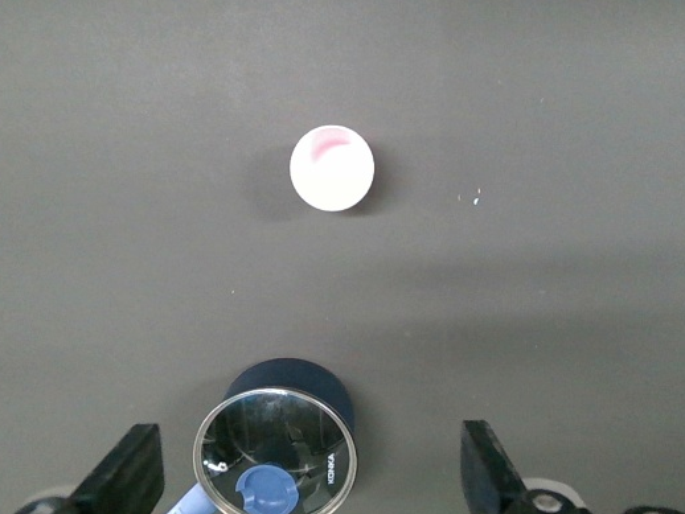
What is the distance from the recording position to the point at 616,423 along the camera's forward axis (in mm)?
598

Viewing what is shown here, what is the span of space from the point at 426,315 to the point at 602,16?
35.2 centimetres

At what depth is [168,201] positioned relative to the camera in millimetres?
560

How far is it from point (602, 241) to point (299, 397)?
1.191 ft

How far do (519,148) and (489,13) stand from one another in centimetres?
13.6

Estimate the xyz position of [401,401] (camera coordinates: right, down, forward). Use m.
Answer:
(0.069, 0.170, 0.602)

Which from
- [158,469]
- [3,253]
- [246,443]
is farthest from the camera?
[3,253]

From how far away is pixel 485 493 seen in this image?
0.405 feet

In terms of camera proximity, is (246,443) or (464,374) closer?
(246,443)

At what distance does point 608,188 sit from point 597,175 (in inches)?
0.77

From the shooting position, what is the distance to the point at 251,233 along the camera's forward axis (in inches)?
22.21

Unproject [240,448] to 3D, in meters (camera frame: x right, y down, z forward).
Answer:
(-0.110, 0.206, 0.546)

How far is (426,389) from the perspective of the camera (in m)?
0.60

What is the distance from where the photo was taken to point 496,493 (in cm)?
11.4

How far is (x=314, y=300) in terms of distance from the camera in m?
0.58

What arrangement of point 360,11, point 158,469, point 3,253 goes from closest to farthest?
point 158,469
point 360,11
point 3,253

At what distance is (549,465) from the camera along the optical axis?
24.16 inches

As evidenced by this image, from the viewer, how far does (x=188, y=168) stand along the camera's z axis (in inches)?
21.68

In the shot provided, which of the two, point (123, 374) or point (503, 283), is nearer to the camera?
point (503, 283)

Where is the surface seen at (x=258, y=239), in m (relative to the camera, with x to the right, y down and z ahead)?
(-0.092, -0.019, 0.565)

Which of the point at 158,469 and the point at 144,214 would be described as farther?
the point at 144,214

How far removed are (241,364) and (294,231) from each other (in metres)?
0.17

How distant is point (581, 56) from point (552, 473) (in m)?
0.48
